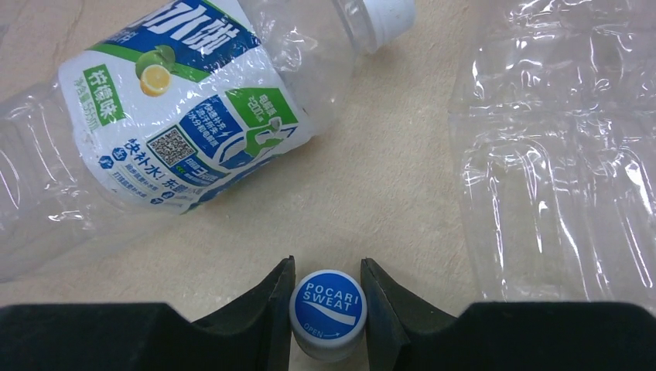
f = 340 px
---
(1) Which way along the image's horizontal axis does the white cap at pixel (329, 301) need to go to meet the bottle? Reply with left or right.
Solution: Left.
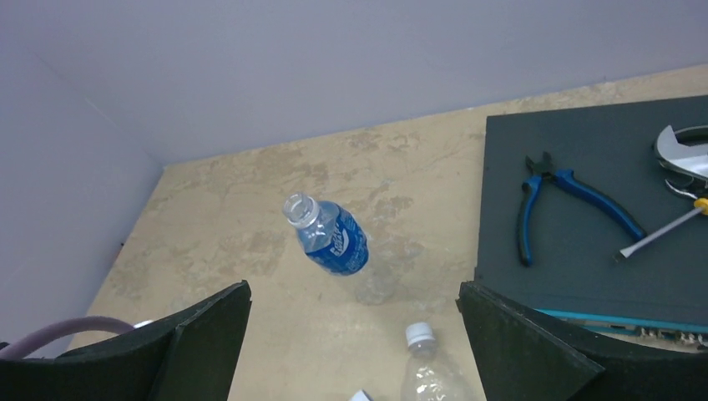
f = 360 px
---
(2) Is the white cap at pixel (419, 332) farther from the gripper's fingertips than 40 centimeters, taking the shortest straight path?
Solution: No.
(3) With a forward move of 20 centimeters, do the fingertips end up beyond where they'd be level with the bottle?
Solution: Yes.
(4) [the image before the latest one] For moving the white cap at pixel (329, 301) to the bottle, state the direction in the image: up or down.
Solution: Up.
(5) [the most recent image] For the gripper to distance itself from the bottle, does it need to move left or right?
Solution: Right.
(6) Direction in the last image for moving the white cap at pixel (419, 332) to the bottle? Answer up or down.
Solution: Up.
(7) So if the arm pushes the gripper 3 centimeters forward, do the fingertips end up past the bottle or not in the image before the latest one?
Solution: Yes.
